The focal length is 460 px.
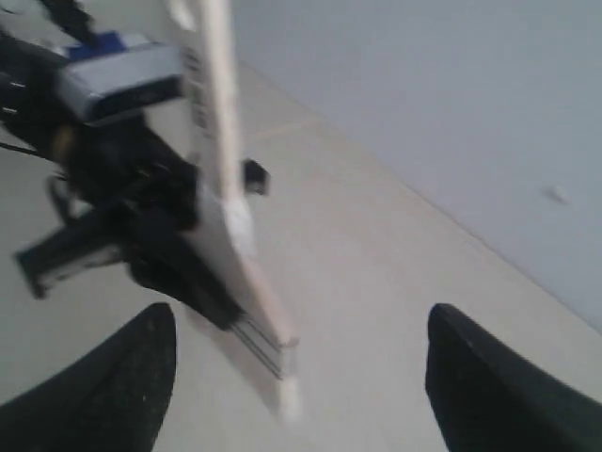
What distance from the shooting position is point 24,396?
7.5 centimetres

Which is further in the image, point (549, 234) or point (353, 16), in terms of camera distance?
point (353, 16)

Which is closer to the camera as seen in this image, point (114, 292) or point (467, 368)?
point (467, 368)

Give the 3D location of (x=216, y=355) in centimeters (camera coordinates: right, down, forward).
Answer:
(-9.0, 15.9, 50.4)

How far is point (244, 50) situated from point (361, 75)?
49.6 cm

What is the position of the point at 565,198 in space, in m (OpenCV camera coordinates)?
(0.285, -0.011, 0.501)

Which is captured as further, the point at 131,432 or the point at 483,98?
the point at 483,98

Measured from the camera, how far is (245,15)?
1.094 metres

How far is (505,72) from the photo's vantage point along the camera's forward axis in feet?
1.701

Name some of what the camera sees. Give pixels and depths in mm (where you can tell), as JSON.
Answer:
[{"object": "wall", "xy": [423, 113], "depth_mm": 668}, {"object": "brush", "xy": [214, 94]}]

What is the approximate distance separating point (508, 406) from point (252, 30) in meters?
1.112

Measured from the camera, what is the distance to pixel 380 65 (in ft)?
2.360

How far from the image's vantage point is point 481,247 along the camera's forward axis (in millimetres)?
629

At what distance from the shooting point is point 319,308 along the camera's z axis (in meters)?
0.553

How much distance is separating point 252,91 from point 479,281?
692 mm

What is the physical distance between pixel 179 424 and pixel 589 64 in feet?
1.667

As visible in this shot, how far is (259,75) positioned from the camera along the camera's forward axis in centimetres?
114.9

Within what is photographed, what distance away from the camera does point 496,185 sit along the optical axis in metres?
0.588
